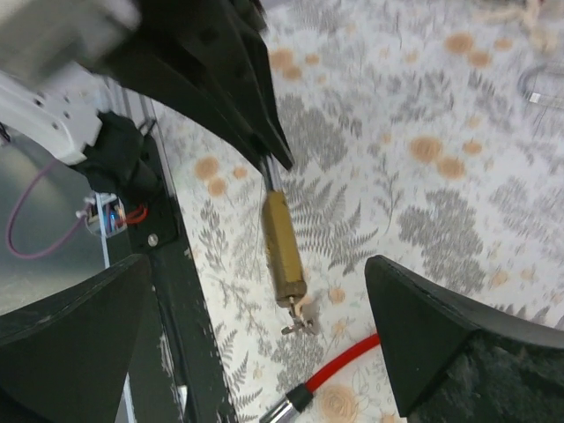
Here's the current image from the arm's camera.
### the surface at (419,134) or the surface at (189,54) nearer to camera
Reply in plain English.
Between the surface at (189,54) and the surface at (419,134), the nearer to the camera turns out to be the surface at (189,54).

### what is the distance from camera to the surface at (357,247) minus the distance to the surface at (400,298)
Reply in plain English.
Along the optical axis, the surface at (357,247) lies beyond the surface at (400,298) by 35.2cm.

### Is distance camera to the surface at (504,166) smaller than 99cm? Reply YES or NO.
YES.

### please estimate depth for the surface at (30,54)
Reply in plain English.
The distance between the camera and the surface at (30,54) comes out to 9.9cm.

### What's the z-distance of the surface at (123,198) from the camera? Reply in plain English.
The z-distance from the camera to the surface at (123,198) is 52.4cm.

